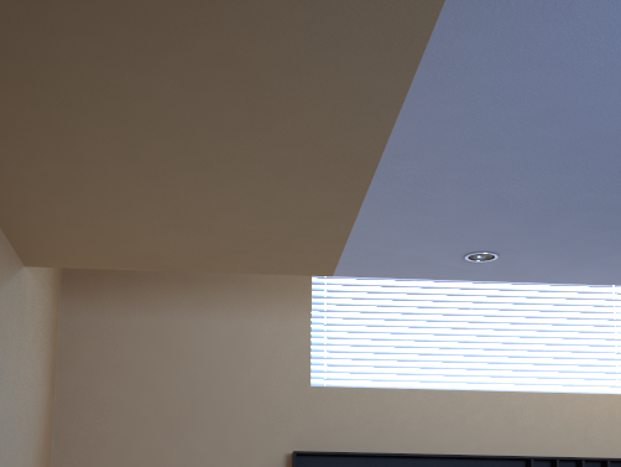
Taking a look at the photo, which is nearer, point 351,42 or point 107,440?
point 351,42

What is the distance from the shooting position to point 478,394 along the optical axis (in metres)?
9.09

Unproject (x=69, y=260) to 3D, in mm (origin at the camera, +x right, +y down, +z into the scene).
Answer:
(-1588, 181, 7236)

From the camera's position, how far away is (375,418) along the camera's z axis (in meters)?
8.96

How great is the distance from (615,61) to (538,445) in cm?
523

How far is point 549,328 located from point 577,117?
5.02 meters

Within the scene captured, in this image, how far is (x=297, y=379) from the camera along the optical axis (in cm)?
900

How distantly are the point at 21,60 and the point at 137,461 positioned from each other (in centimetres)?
493

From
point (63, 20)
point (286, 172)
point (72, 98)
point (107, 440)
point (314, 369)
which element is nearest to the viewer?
point (63, 20)

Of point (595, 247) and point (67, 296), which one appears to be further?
point (67, 296)

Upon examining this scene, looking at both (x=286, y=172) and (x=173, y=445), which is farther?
(x=173, y=445)

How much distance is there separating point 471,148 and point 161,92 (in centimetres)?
152

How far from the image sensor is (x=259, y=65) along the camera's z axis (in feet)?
14.7

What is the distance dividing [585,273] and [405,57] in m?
3.47

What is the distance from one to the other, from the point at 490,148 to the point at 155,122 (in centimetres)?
158

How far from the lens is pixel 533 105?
4837mm

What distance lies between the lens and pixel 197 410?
885 centimetres

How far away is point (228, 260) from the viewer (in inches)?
283

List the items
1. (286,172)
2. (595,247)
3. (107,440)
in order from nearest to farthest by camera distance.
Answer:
(286,172) → (595,247) → (107,440)

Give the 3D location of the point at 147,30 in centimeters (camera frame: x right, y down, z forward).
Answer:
(-61, -75, 421)

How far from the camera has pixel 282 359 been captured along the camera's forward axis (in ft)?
29.7

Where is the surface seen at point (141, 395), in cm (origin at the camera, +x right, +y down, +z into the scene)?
(-138, 132, 885)

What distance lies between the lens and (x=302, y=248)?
22.7ft
